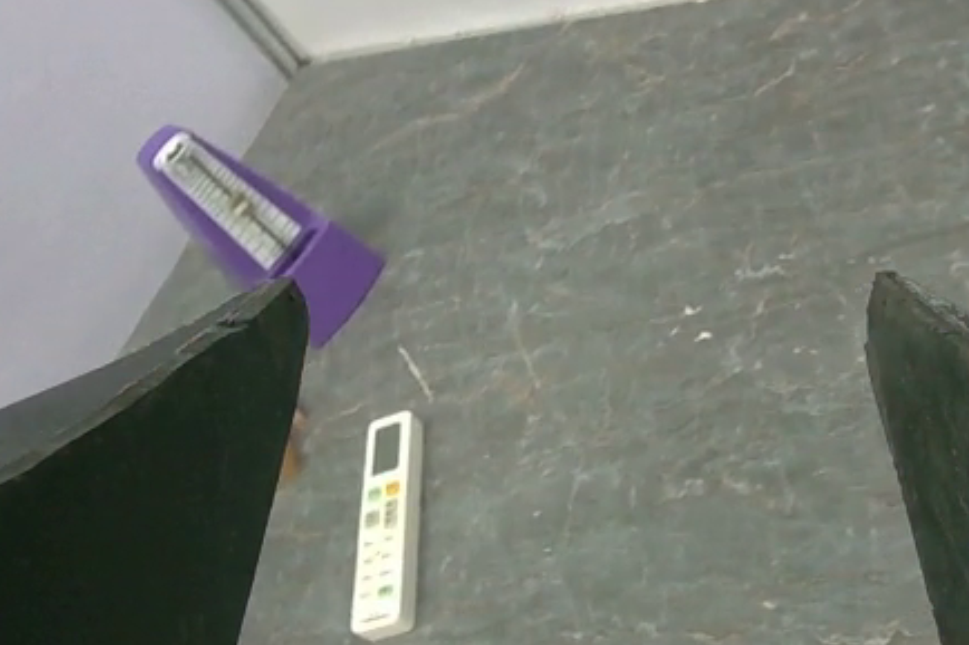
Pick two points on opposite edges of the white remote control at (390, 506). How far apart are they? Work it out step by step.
Physical size ≈ 15.7 cm
Edges: (381, 640), (397, 413)
Size in the image = √((397 - 381)² + (640 - 413)²) = 228 px
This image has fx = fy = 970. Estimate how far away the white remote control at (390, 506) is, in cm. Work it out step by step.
Distance = focal length × physical size / size in the image = 970 × 15.7 / 228 = 66.8 cm
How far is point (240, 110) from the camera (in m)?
1.111
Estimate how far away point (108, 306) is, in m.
0.960
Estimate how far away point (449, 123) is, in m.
0.924
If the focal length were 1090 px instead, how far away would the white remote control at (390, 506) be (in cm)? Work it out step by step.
Distance = focal length × physical size / size in the image = 1090 × 15.7 / 228 = 75.1 cm
